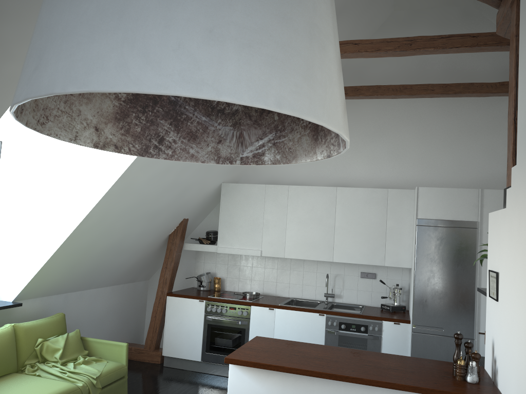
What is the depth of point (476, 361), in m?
2.847
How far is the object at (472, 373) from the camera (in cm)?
281.6
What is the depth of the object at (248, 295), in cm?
583.9
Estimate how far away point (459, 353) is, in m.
2.921
